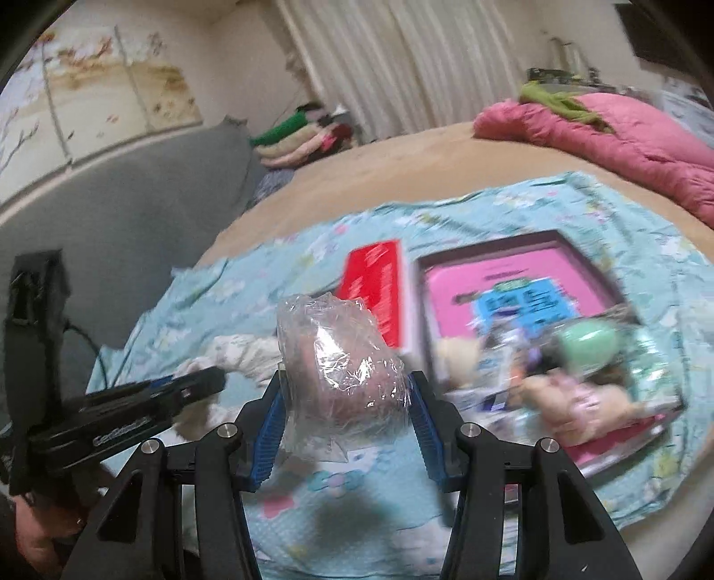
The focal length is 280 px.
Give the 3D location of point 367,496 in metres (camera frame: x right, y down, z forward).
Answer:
(0.013, 0.157, 0.187)

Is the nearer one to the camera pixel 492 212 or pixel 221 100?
pixel 492 212

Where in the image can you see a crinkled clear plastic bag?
(339, 353)

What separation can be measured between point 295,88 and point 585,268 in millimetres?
2936

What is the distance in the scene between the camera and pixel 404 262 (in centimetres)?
29.4

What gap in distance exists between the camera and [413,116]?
2.251 meters

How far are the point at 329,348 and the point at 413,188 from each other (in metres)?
0.672

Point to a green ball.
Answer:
(589, 339)

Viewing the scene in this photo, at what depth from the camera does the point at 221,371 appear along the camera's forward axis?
0.174 m

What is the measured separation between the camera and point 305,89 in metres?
2.101

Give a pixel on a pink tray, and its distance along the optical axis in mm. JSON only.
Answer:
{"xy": [512, 273], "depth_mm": 313}

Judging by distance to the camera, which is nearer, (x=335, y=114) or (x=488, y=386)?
(x=488, y=386)

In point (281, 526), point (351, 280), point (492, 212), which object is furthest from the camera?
point (492, 212)

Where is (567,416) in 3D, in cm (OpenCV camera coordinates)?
(13.8, 7.1, 12.5)

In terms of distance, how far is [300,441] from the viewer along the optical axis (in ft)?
0.341

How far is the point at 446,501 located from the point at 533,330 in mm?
187

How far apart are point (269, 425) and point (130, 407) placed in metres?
0.074

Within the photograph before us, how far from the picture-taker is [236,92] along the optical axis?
6.421 feet

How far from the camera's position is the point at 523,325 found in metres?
0.252

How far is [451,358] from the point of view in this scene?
0.210 m
